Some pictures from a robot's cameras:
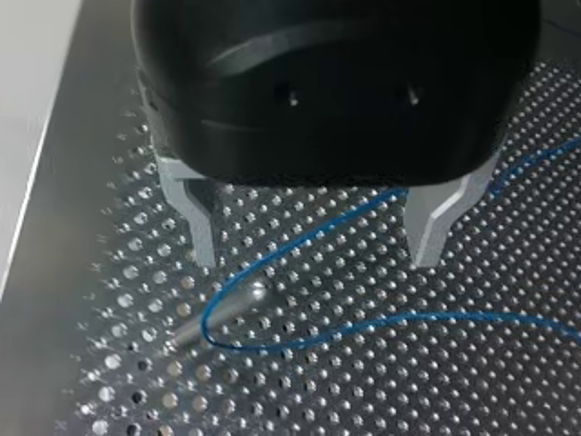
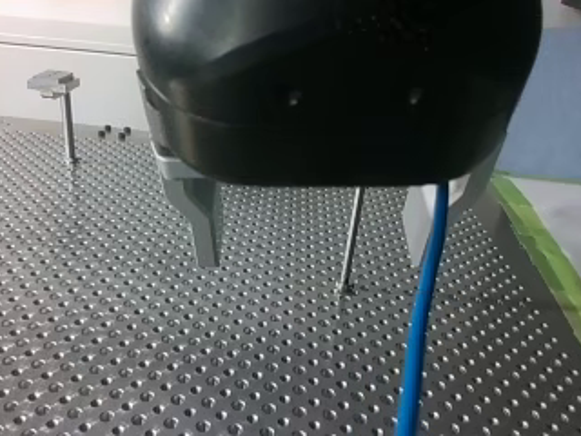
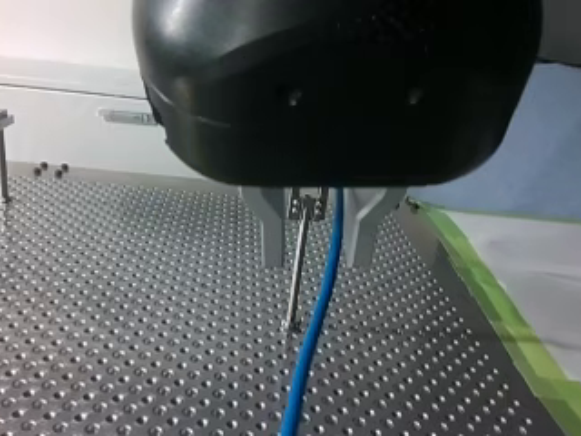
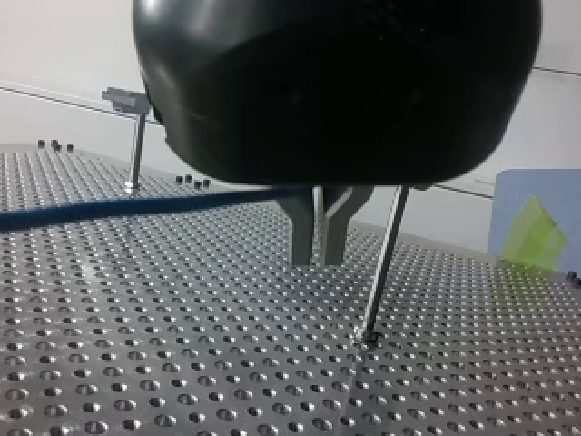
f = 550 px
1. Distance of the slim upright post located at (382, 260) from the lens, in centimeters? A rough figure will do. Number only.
35
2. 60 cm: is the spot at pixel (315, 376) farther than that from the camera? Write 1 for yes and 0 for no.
0
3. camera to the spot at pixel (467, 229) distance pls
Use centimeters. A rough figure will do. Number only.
115
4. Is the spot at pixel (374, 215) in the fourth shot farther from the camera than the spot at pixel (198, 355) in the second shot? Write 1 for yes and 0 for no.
1
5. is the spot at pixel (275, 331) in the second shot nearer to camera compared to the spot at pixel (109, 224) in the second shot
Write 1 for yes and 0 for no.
1
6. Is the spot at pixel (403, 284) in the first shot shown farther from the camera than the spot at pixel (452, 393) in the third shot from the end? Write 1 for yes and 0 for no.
1
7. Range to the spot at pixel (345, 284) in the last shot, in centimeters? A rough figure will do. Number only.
47
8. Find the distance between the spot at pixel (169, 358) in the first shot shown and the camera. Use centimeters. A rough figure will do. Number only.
36
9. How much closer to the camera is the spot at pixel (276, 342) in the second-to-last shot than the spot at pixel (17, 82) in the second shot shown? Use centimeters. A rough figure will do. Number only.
81
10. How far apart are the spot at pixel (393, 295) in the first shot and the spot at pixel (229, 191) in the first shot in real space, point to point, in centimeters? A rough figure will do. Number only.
16
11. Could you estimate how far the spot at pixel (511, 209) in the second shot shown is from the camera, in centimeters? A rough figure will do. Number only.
71
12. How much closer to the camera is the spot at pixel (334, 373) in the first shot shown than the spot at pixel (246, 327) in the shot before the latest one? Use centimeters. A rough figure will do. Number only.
7
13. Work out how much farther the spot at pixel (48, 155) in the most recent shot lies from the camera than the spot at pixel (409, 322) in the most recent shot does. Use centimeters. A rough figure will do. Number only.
37
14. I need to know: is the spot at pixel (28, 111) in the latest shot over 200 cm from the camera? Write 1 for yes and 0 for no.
0
